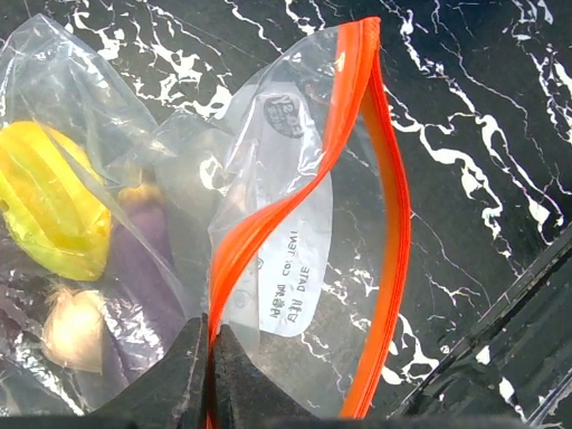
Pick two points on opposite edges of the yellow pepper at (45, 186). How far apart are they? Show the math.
Physical size ≈ 9.5 cm
Endpoints: (9, 124), (98, 278)
Apparent size = √((98 - 9)² + (278 - 124)²) = 178 px
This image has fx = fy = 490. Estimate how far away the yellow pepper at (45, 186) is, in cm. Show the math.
Depth = focal length × physical size / apparent size = 490 × 9.5 / 178 = 26.2 cm
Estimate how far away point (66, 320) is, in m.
0.268
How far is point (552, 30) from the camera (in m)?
0.390
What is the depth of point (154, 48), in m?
0.328
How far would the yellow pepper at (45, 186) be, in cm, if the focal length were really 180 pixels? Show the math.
Depth = focal length × physical size / apparent size = 180 × 9.5 / 178 = 9.6 cm
